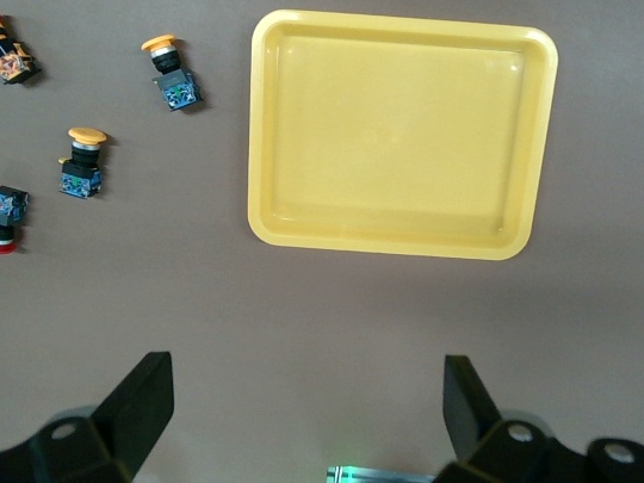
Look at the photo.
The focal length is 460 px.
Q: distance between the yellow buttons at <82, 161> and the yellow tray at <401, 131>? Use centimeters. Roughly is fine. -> 37 centimeters
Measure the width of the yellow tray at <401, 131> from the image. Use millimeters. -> 334 millimeters
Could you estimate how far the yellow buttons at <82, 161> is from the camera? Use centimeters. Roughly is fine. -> 53 centimeters
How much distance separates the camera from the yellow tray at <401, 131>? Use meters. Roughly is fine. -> 0.54 meters
